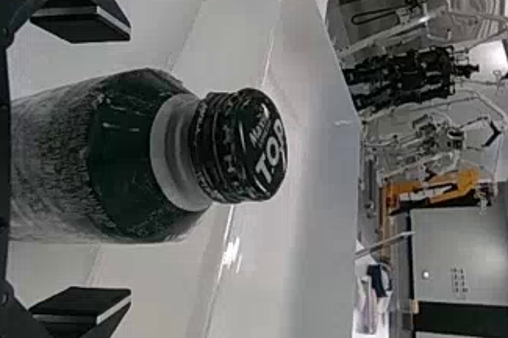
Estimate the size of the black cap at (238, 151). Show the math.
Actual size: about 3.4 cm
Edge pixels: (231, 94), (245, 200)
Size in the image = sqrt((245 - 231)^2 + (200 - 94)^2) = 107 px
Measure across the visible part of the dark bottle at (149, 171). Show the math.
Actual size: about 6.1 cm
Edge pixels: (149, 69), (149, 241)
Size in the image = 241 - 69 = 172 px
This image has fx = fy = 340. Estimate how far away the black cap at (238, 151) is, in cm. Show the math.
Depth = focal length * actual size / size in the image = 340 * 3.4 / 107 = 10.8 cm
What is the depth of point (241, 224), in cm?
33.7
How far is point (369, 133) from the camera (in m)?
4.609
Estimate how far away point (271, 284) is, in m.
0.382
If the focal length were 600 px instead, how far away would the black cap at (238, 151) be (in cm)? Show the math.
Depth = focal length * actual size / size in the image = 600 * 3.4 / 107 = 19.1 cm
